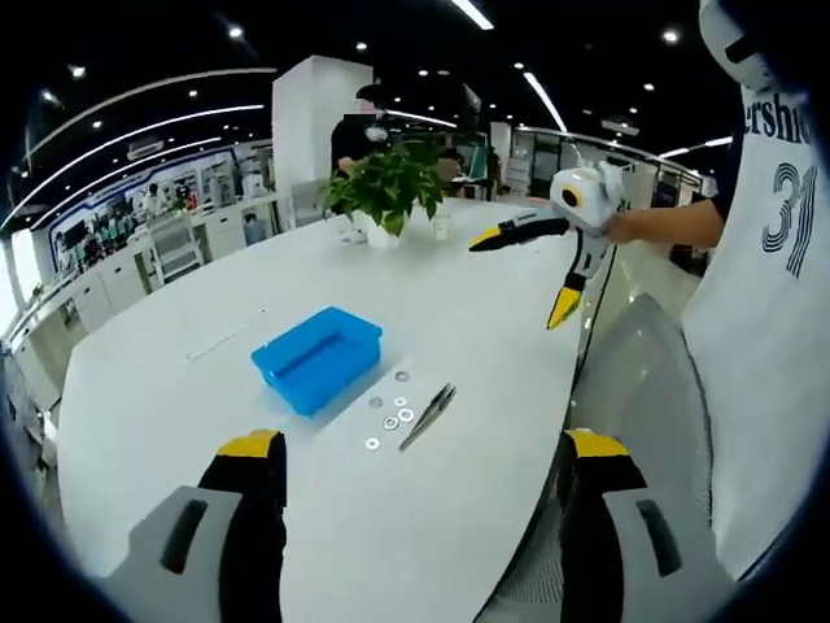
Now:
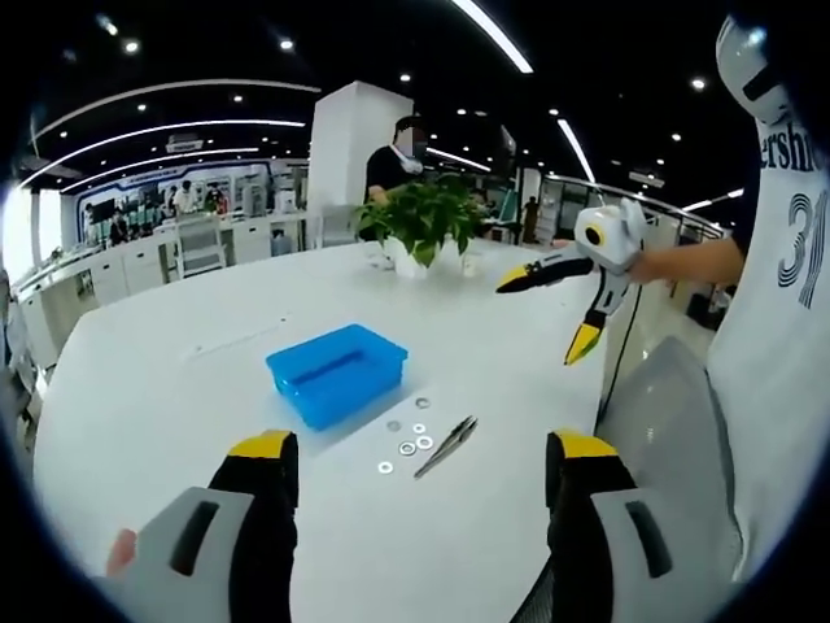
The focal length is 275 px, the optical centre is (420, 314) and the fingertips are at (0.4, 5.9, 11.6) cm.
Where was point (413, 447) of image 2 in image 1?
[395, 421]
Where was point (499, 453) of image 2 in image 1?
[480, 419]
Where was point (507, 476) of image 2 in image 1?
[488, 442]
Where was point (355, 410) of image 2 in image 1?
[339, 392]
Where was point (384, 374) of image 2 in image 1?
[362, 353]
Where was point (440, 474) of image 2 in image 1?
[422, 445]
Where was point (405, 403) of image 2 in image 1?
[385, 378]
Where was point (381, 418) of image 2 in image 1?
[364, 396]
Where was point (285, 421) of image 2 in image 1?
[277, 412]
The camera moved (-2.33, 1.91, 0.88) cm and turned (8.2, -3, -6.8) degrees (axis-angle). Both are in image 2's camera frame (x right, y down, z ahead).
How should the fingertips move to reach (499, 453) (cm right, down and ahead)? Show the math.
Same point in image 1: (480, 419)
Lens distortion: too large to triangulate
Estimated depth: about 28.8 cm
Right of the camera: about 9.4 cm
Down from the camera: about 16.5 cm
From the fingertips = (right, down, depth) - fingertips = (9.4, 16.5, 28.8) - (0.4, 5.9, 11.6) = (9.0, 10.6, 17.2) cm
Between the fingers? no
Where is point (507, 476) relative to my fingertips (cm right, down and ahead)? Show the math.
Same point in image 1: (488, 442)
Lens distortion: too large to triangulate
Estimated depth: about 25.5 cm
Right of the camera: about 9.6 cm
Down from the camera: about 17.9 cm
From the fingertips = (right, down, depth) - fingertips = (9.6, 17.9, 25.5) - (0.4, 5.9, 11.6) = (9.2, 12.0, 13.9) cm
Between the fingers? no
